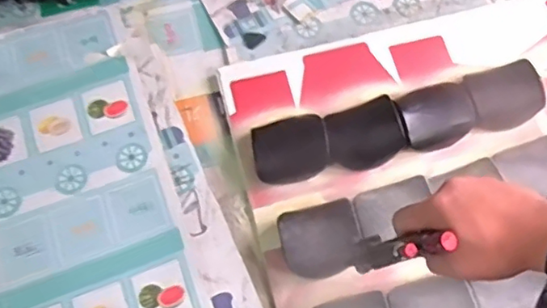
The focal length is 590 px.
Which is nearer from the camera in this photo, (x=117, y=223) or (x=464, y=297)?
(x=464, y=297)

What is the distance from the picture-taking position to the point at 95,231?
729mm

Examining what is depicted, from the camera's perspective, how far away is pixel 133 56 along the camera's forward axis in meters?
0.827

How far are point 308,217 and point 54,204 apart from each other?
0.323 meters

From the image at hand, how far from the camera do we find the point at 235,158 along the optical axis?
765 mm

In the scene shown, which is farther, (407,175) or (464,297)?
(407,175)

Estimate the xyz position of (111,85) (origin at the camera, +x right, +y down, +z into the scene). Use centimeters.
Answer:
(-22.1, -9.4, 80.6)

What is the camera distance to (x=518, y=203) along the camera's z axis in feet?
1.541

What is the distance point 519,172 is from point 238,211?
34.5cm

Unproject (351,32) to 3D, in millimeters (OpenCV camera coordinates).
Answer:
(114, -176, 844)

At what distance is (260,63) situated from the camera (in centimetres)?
81.6

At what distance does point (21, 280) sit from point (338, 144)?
1.372ft

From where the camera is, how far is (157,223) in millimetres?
723

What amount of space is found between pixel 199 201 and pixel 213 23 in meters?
0.279

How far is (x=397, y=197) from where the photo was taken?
0.697 metres

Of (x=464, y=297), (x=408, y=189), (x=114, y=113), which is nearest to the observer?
(x=464, y=297)

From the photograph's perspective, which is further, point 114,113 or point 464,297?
point 114,113

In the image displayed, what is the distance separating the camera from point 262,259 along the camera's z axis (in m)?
0.711

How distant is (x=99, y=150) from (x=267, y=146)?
0.733ft

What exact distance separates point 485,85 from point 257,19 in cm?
33.4

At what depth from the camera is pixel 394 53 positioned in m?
0.812

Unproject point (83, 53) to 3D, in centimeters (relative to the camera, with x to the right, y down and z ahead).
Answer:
(-26.9, -14.2, 83.7)

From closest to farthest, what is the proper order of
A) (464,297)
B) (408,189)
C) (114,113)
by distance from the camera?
(464,297)
(408,189)
(114,113)
